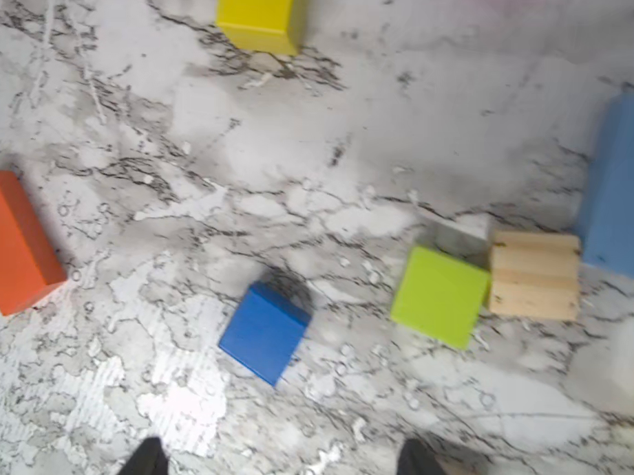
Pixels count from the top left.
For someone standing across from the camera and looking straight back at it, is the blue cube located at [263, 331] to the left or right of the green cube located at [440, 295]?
right

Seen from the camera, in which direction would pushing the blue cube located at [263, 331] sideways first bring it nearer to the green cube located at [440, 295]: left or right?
right

